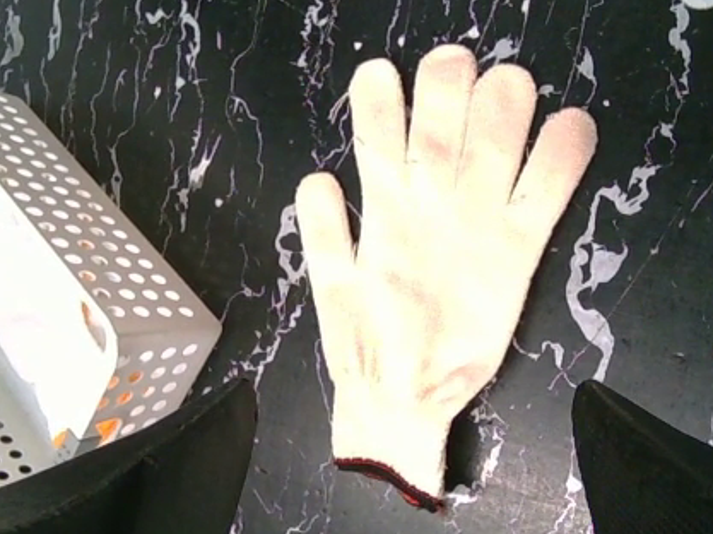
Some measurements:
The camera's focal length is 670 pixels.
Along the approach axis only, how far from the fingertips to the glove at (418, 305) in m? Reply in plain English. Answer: Only counting the approach direction, the glove at (418, 305) is forward of the fingertip plane by 0.127 m.
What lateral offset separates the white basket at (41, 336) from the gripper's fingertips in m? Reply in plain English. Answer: The left-right offset of the white basket with respect to the end effector is 0.264 m left.
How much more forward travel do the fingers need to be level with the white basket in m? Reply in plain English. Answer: Projected onto the approach axis, the distance from the fingertips to the white basket comes to 0.201 m.
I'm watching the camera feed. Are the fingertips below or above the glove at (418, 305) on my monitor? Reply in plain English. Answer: The fingertips appear below the glove at (418, 305) in the photo.
